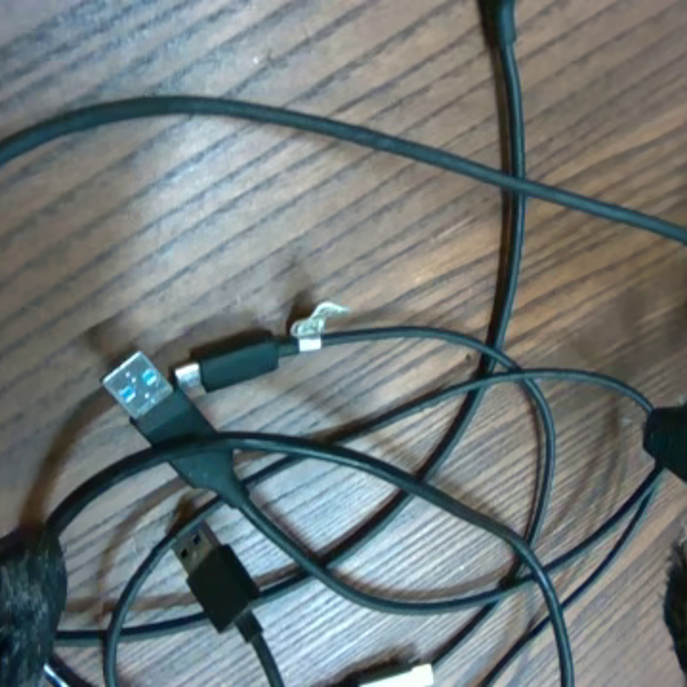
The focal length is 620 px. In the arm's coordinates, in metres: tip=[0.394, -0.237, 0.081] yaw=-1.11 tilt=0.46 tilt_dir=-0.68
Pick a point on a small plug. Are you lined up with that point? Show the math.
Small plug: pixel (239, 361)
Spot straight below the gripper: (240, 388)
Offset right in the picture ≈ -0.002 m
Offset up in the picture ≈ 0.010 m
Picture right, in the arm's axes = (cos(yaw), sin(yaw)) = (cos(-1.11), sin(-1.11)) = (0.445, -0.896)
Picture up, in the arm's axes = (-sin(yaw), cos(yaw)) = (0.896, 0.445)
Move = offset right · picture right + offset up · picture up = -0.002 · (0.445, -0.896) + 0.010 · (0.896, 0.445) = (0.008, 0.006) m
Goal = tip + move = (0.394, -0.237) + (0.008, 0.006) = (0.402, -0.231) m
Length of the move = √(0.008² + 0.006²) = 0.010 m
Lined up (within 0.02 m)? 0.010 < 0.02, so yes
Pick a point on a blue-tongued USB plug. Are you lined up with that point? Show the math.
Blue-tongued USB plug: pixel (140, 392)
Spot straight below the gripper: (240, 388)
Offset right in the picture ≈ -0.027 m
Offset up in the picture ≈ 0.007 m
Picture right, in the arm's axes = (cos(yaw), sin(yaw)) = (cos(-1.11), sin(-1.11)) = (0.445, -0.896)
Picture up, in the arm's axes = (-sin(yaw), cos(yaw)) = (0.896, 0.445)
Move = offset right · picture right + offset up · picture up = -0.027 · (0.445, -0.896) + 0.007 · (0.896, 0.445) = (-0.006, 0.027) m
Goal = tip + move = (0.394, -0.237) + (-0.006, 0.027) = (0.388, -0.210) m
Length of the move = √((-0.006)² + 0.027²) = 0.028 m
Lined up (within 0.02 m)? 0.028 ≥ 0.02, so no
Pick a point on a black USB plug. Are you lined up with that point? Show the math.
Black USB plug: pixel (210, 569)
Spot straight below the gripper: (240, 388)
Offset right in the picture ≈ -0.014 m
Offset up in the picture ≈ -0.044 m
Picture right, in the arm's axes = (cos(yaw), sin(yaw)) = (cos(-1.11), sin(-1.11)) = (0.445, -0.896)
Picture up, in the arm's axes = (-sin(yaw), cos(yaw)) = (0.896, 0.445)
Move = offset right · picture right + offset up · picture up = -0.014 · (0.445, -0.896) + (-0.044) · (0.896, 0.445) = (-0.046, -0.007) m
Goal = tip + move = (0.394, -0.237) + (-0.046, -0.007) = (0.348, -0.244) m
Length of the move = √((-0.046)² + (-0.007)²) = 0.047 m
Lined up (within 0.02 m)? 0.047 ≥ 0.02, so no
